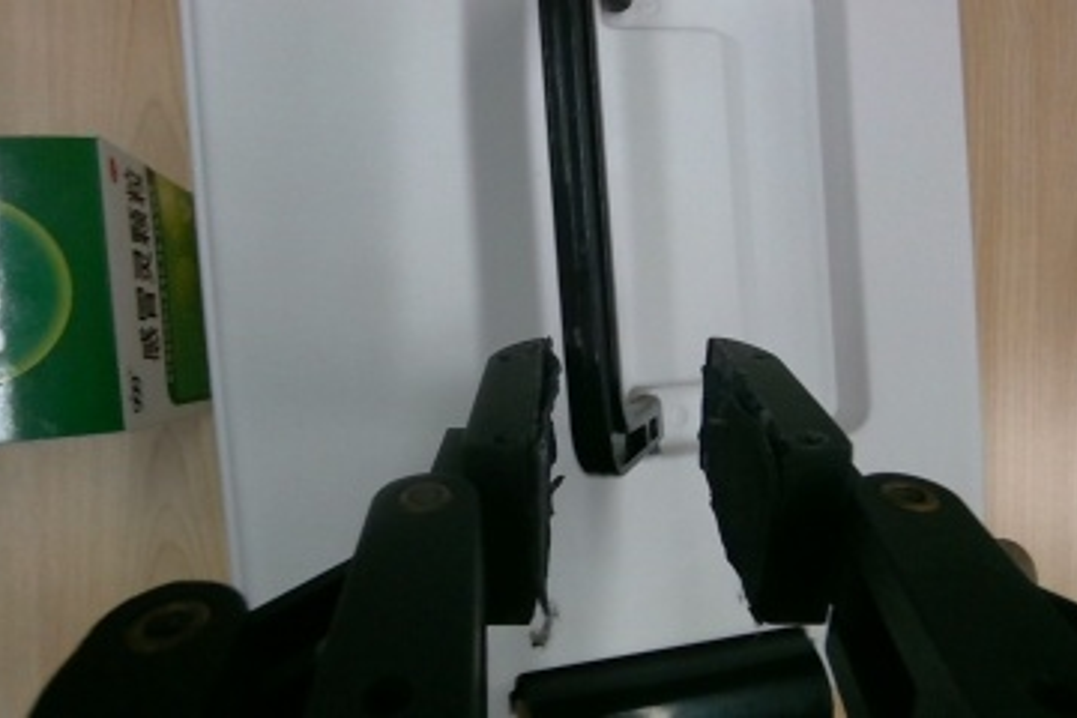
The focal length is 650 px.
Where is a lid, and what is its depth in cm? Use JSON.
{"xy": [348, 252], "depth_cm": 13.6}
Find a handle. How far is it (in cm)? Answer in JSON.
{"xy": [587, 270], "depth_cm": 10.1}
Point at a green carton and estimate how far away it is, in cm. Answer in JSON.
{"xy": [52, 291], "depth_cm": 17.9}
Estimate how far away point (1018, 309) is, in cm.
33.1
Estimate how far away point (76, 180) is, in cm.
18.1
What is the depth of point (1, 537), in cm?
24.4
